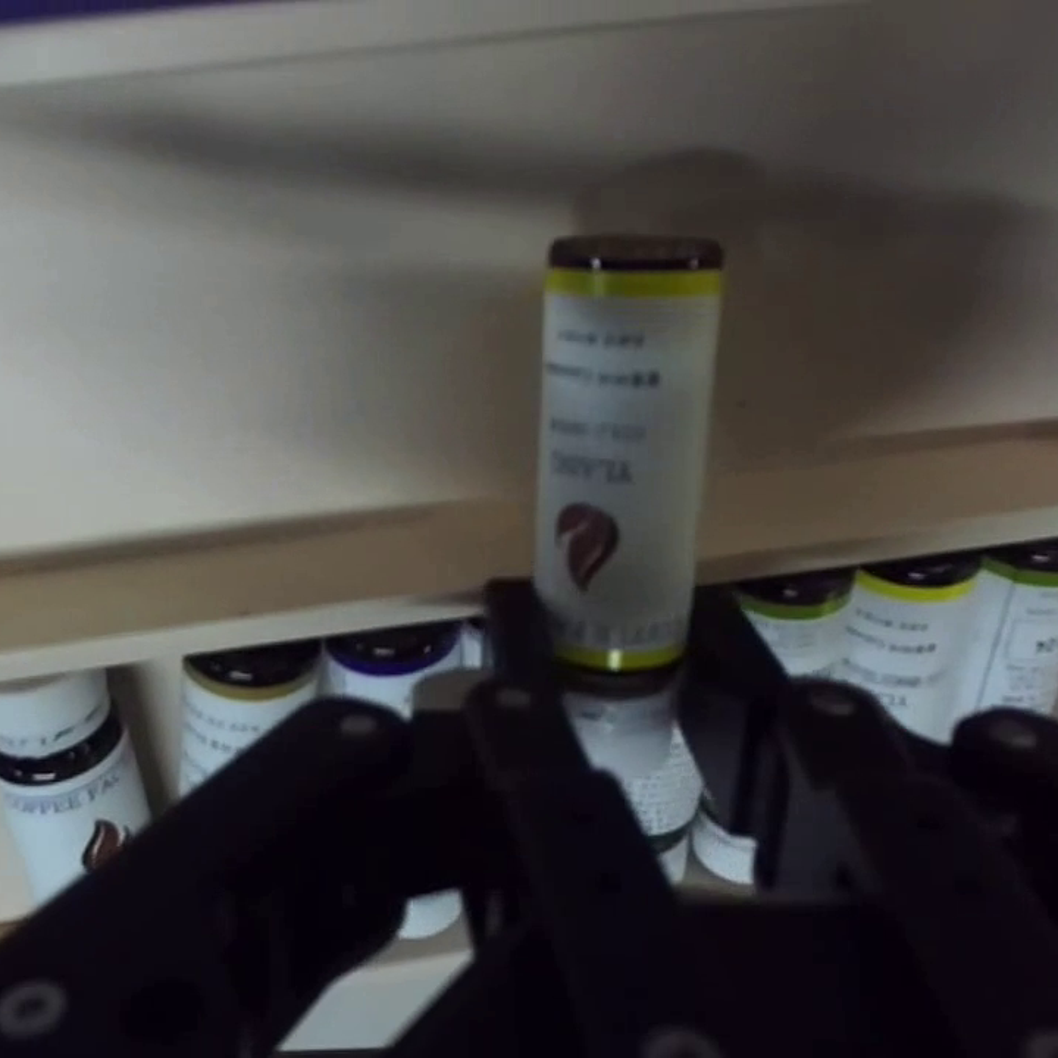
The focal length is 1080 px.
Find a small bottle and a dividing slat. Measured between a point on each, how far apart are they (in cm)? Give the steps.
Small bottle: at (63, 761), depth ~ 18.8 cm
Dividing slat: at (964, 490), depth ~ 19.1 cm
Gap across the image ~ 16.6 cm
Depth gap = 19.1 - 18.8 = 0.3 cm
Straight-line distance = sqrt(gap across the image**2 + depth gap**2) = sqrt(16.6**2 + 0.3**2) = 16.6 cm
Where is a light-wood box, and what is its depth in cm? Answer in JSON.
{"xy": [5, 372], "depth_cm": 16.9}
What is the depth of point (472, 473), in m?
0.191
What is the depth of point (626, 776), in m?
0.159
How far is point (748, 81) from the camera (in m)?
0.161
